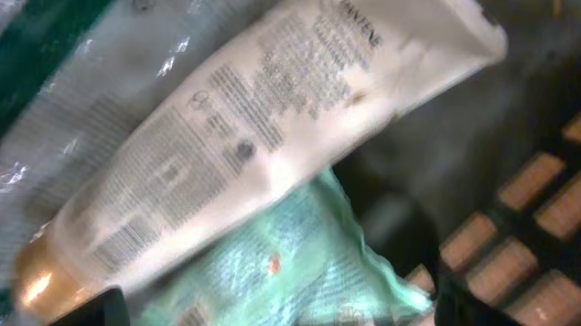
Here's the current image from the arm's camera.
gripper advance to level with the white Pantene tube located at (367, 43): 7 cm.
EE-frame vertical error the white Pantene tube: 6 cm up.
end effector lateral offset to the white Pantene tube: 3 cm to the right.
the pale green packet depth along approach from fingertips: 6 cm.
